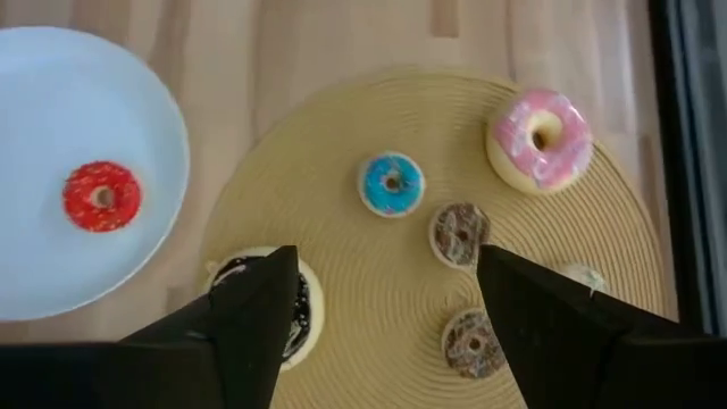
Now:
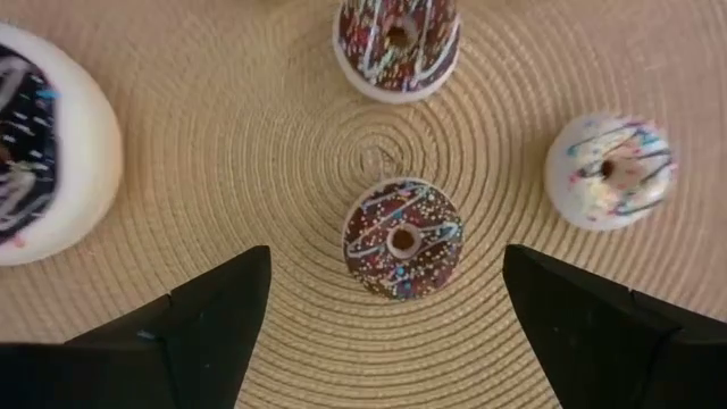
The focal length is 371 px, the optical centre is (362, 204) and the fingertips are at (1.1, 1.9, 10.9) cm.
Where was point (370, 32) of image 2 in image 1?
[452, 238]
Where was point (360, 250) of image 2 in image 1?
[456, 353]
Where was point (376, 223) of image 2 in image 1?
[463, 336]
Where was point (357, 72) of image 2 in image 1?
[446, 257]
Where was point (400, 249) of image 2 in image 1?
[473, 349]
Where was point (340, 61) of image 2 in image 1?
[435, 252]
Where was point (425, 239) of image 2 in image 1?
[488, 343]
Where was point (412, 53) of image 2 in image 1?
[472, 246]
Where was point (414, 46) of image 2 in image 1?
[471, 241]
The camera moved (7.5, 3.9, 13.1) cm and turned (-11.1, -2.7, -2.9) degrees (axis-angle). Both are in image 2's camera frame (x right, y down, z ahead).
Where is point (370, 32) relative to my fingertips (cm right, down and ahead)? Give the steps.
Same point in image 1: (452, 238)
Lens distortion: small
With the camera's turn undone = (452, 238) rotated by (11.1, 2.7, 2.9) degrees = (471, 171)
Parallax in y = 171 − 32 = 139 px
Pixels from centre = 171 − 204 = -33 px
Depth = (focal length × move down − pixels from centre × move ahead) / parallax = (371 × 3.9 − (-33) × 13.1) / 139 = (1446.9 − (-432.3)) / 139 = 1879.2 / 139 = 13.5 cm
Right of the camera = (x − centre x) × depth / focal length = (370 − 362) × 13.5 / 371 = 0.3 cm
Down from the camera = (y − centre y) × depth / focal length = (32 − 204) × 13.5 / 371 = -6.3 cm
Offset = (right, down, depth) − fingertips = (0.3, -6.3, 13.5) − (1.1, 1.9, 10.9) = (-0.8, -8.2, 2.6) cm
Between the fingers? no
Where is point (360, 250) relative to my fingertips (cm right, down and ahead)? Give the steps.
Same point in image 1: (456, 353)
Lens distortion: small
With the camera's turn undone = (456, 353) rotated by (11.1, 2.7, 2.9) degrees = (463, 281)
Parallax in x = 463 − 360 = 103 px
Pixels from centre = 463 − 362 = 101 px
Depth = (focal length × move right − pixels from centre × move ahead) / parallax = (371 × 7.5 − 101 × 13.1) / 103 = (2782.5 − 1323.1) / 103 = 1459.4 / 103 = 14.2 cm
Right of the camera = (x − centre x) × depth / focal length = (360 − 362) × 14.2 / 371 = -0.1 cm
Down from the camera = (y − centre y) × depth / focal length = (250 − 204) × 14.2 / 371 = 1.8 cm
Offset = (right, down, depth) − fingertips = (-0.1, 1.8, 14.2) − (1.1, 1.9, 10.9) = (-1.2, -0.1, 3.3) cm
Between the fingers? no
